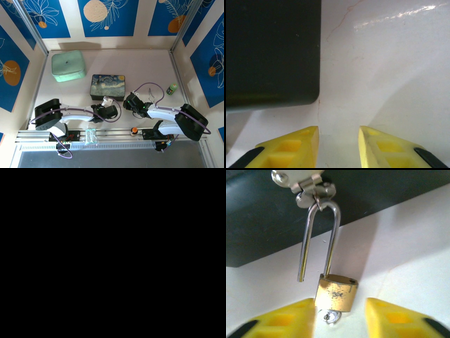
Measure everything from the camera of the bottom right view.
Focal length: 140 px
1. What vertical correction in the tool frame aligns the tool tip with the small silvery key seen at column 330, row 317?
Shift 3 cm down to line up.
2. Along the approach vector, what's the offset from the TCP to the padlock seen at column 336, row 290?
1 cm along the approach axis.
